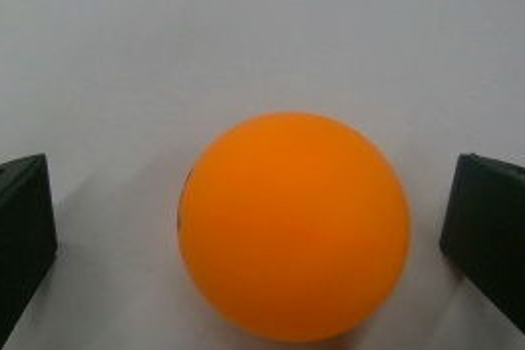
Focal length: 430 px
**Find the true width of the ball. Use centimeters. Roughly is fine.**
4 cm.

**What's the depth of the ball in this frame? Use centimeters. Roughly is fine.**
6 cm.

